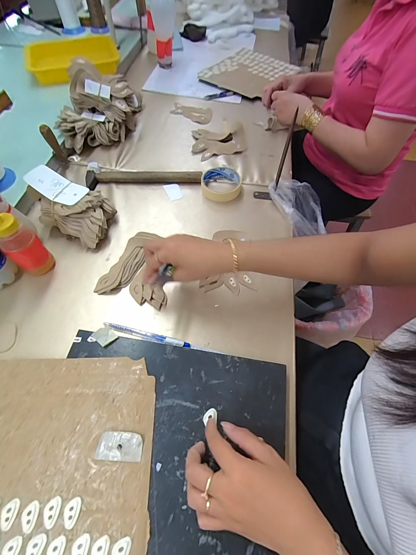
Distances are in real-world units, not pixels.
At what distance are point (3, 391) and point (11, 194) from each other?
40.9 centimetres

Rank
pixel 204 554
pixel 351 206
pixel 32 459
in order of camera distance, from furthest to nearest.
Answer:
pixel 351 206 > pixel 32 459 > pixel 204 554

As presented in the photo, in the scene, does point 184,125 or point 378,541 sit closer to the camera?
point 378,541

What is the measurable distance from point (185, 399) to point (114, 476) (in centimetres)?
11.1

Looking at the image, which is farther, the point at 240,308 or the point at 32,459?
the point at 240,308

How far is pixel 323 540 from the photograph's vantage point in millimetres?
230

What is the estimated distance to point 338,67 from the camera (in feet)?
2.104

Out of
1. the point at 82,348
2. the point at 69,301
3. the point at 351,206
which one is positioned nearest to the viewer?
the point at 82,348

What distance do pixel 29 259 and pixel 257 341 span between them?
0.383 meters

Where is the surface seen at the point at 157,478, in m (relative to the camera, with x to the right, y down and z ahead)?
(-0.057, 0.229, 0.303)

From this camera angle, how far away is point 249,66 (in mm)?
897

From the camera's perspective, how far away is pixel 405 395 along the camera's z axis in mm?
210

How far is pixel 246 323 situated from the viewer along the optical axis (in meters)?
0.429

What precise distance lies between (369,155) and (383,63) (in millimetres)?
170

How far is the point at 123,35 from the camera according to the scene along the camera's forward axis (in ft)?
3.082

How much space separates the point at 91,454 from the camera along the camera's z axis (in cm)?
30.8

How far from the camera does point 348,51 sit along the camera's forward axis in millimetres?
618

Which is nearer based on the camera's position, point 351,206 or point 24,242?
point 24,242

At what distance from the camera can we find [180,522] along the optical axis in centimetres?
28.4

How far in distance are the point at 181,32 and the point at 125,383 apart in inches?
48.32

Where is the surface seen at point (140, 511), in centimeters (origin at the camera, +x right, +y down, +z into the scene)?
(-7.3, 25.3, 28.7)

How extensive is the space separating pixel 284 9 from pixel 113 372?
161.7 cm

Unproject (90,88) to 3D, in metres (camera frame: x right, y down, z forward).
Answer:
(-0.264, -0.422, 0.594)
